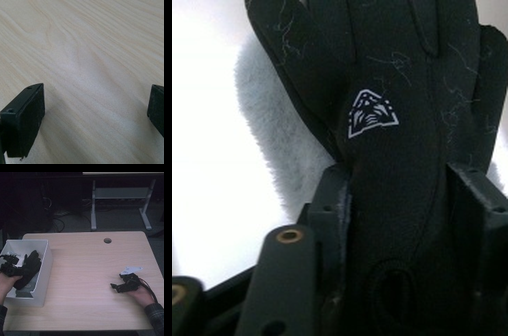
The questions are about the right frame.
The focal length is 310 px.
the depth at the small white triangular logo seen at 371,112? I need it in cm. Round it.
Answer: Maybe 10 centimeters.
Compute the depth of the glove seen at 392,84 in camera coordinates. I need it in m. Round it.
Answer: Roughly 0.11 meters.
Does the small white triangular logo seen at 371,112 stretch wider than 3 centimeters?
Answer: No.
